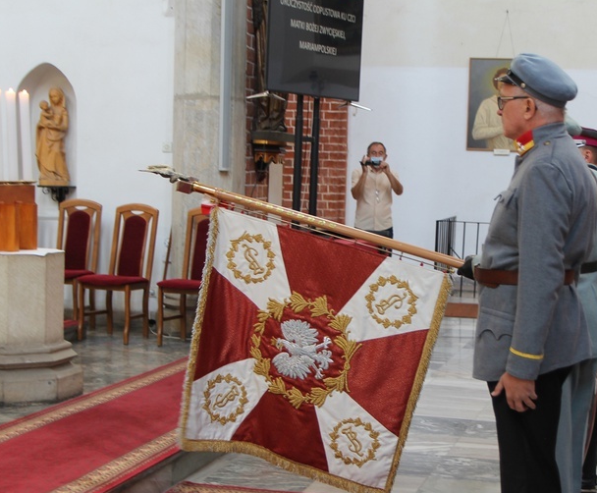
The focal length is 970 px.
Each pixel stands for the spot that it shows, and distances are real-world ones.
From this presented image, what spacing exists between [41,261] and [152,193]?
8.64 ft

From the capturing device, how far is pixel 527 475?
2.60 meters

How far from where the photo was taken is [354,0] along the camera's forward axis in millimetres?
7028

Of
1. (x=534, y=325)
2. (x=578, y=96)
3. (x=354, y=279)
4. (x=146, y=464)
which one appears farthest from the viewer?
(x=578, y=96)

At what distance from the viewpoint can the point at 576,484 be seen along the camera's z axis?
292cm

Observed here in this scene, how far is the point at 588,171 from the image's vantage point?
2620 millimetres

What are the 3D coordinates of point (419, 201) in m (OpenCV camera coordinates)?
(1.48, -0.55, 11.82)

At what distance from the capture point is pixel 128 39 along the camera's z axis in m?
7.54

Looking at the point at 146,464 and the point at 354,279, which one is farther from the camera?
the point at 146,464

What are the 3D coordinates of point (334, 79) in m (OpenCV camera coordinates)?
(0.26, -1.19, 6.88)

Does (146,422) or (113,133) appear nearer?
(146,422)

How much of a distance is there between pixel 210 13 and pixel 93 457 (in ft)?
13.4

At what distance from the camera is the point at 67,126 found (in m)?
7.95

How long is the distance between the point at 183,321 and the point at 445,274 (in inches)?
165

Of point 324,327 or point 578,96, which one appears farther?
point 578,96

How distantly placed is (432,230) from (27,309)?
738 centimetres

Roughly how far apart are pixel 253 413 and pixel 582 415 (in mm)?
1169

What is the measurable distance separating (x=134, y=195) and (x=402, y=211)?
16.2 feet

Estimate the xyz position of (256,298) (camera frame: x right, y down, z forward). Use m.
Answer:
(-0.15, 0.18, 3.47)

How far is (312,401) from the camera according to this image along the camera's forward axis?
341 centimetres

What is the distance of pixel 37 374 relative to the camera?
16.7ft

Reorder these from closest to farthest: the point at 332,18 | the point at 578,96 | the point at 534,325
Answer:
the point at 534,325 < the point at 332,18 < the point at 578,96

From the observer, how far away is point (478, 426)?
5197mm
